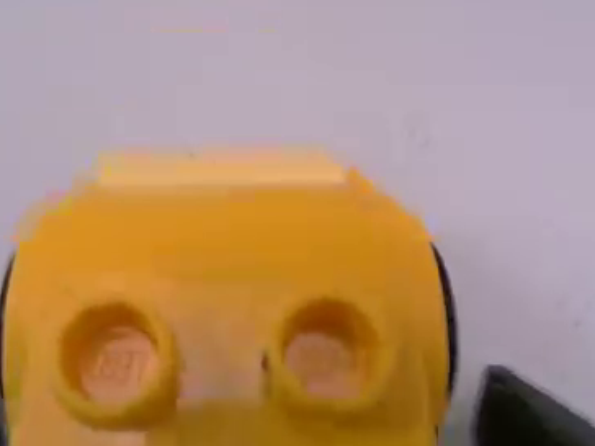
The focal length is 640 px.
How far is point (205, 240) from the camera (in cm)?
6.9
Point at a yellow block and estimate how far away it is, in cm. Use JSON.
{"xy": [226, 358], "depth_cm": 6.3}
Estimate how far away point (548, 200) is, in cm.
12.3
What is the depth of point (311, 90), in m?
0.137
